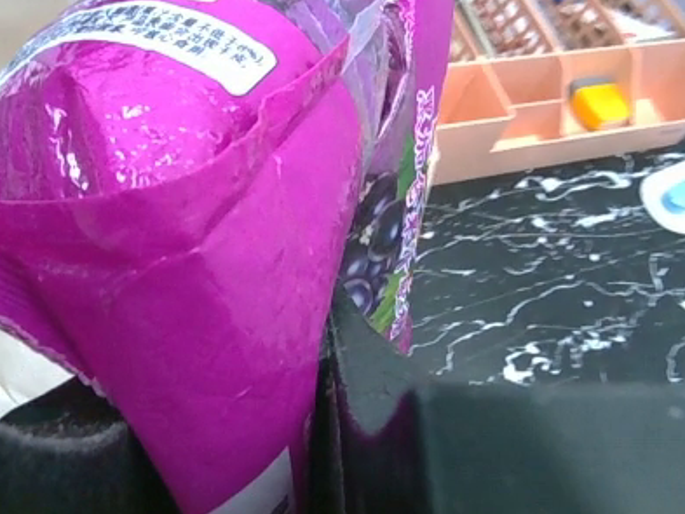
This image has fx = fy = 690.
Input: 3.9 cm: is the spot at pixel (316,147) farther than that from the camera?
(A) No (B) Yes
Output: B
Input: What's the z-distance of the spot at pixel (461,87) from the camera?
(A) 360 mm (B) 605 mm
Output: B
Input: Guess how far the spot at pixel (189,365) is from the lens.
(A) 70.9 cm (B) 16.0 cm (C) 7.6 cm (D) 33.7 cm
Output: C
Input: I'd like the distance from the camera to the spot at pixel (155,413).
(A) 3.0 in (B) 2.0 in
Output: A
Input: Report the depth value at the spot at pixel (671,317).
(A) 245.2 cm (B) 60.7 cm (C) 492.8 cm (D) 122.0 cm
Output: B
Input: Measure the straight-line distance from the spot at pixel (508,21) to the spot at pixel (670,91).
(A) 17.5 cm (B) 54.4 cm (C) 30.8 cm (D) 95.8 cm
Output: A
